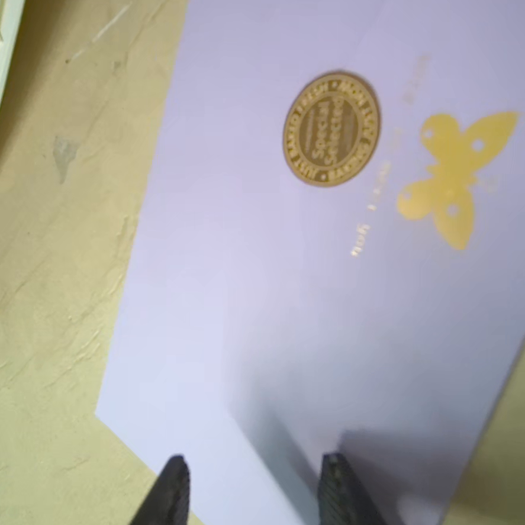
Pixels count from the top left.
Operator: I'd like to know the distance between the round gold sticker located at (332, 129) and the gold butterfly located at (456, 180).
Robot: 3 centimeters
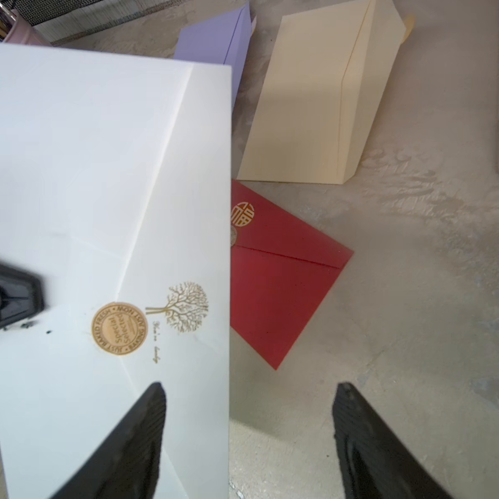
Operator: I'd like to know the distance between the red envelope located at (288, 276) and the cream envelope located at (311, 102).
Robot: 18 centimeters
